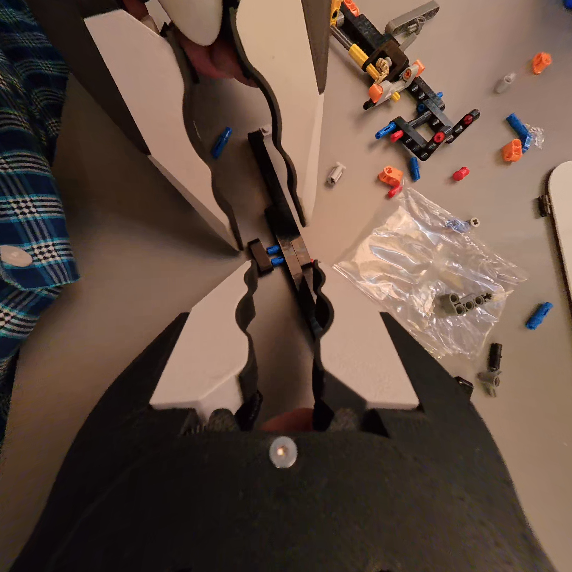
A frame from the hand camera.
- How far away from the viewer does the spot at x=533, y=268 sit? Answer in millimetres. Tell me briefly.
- From the viewpoint of this photo, the spot at x=533, y=268 is 176 millimetres away.
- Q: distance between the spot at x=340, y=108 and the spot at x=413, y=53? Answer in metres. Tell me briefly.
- The 3D distance between the spot at x=340, y=108 and the spot at x=413, y=53 comes to 0.088 metres.
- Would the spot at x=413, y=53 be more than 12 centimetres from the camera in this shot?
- Yes
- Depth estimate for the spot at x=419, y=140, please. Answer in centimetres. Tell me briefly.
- Looking through the camera, the spot at x=419, y=140 is about 17.2 centimetres away.
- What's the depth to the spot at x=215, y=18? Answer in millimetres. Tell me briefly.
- The distance between the lens and the spot at x=215, y=18 is 100 millimetres.
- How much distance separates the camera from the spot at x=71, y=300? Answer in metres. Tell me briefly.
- The spot at x=71, y=300 sits 0.140 metres from the camera.
